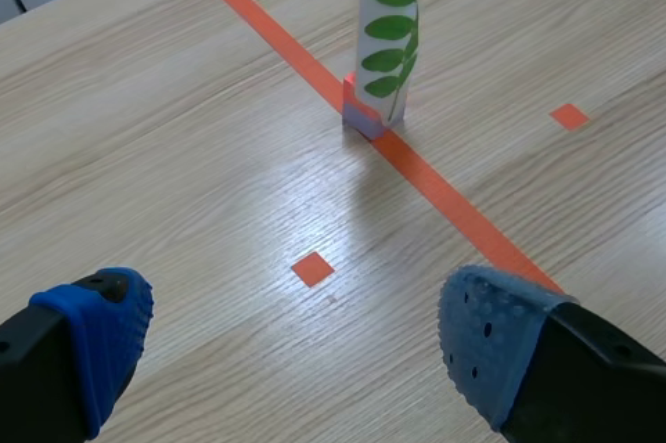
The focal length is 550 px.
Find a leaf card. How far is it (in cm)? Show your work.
Location: (387, 13)
Opposite edges: (360, 24), (417, 27)
Size in pixels = sqrt((417 - 360)**2 + (27 - 24)**2) = 57 px
True size ~ 3.4 cm
Distance from the camera = focal length * true size / size in pixels = 550 * 3.4 / 57 = 32.8 cm
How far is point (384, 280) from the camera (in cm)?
33.4
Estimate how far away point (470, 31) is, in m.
0.434
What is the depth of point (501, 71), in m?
0.408
